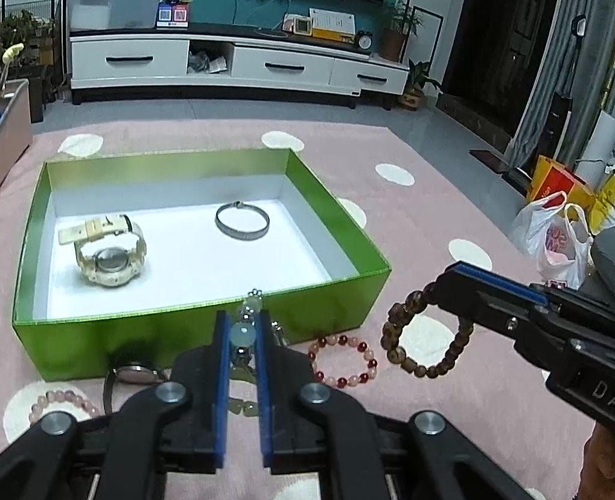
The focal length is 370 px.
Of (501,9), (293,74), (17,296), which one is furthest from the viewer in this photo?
(501,9)

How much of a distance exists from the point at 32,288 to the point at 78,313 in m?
0.053

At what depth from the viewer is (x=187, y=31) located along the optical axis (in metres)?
1.542

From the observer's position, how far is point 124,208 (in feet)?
1.208

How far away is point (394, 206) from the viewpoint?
523 mm

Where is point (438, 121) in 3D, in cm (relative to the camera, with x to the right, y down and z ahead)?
(103.6, -95.3, 260.7)

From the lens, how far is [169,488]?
0.191 metres

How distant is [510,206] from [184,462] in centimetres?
203.2

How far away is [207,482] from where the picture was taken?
20.2cm

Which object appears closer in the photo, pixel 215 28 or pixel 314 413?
pixel 314 413

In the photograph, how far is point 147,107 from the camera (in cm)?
164.3

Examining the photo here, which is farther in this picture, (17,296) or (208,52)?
(208,52)

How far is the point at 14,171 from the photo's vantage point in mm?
373

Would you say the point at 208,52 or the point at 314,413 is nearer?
the point at 314,413

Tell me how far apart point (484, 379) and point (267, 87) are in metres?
1.960

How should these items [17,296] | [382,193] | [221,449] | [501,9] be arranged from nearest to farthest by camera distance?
1. [221,449]
2. [17,296]
3. [382,193]
4. [501,9]

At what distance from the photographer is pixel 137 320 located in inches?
8.07

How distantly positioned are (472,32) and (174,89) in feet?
7.902

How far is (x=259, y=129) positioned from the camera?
1.987ft

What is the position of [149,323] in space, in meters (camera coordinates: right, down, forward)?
(-0.096, 0.047, 0.211)

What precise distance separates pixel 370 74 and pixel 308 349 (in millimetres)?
2210

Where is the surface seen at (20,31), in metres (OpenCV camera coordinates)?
(-1.357, -1.073, 1.164)

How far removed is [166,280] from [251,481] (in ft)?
0.632
